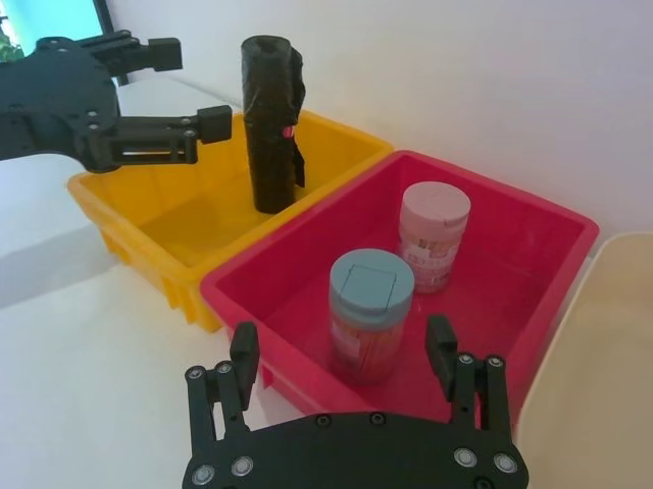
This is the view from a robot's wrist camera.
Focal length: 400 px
Q1. I'm about to grab the pink-lidded jar seen at (434, 229). How wide is it in centimeters? Digits only.
A1. 4.6

Q2. Depth of the blue-lidded jar seen at (370, 306) from the viewer in centimeters? Digits only.
A2. 21.6

Q3. Could you tell me how long the pink-lidded jar seen at (434, 229) is in the real world in centimeters? Digits only.
A3. 7.8

Q4. Find the distance between the red bin and the camera. In centimeters, please. Digits only.
A4. 32.6

Q5. Ranking the pink-lidded jar seen at (434, 229) and the garbage bag by distance from the camera, which comes out farther?
A5. garbage bag

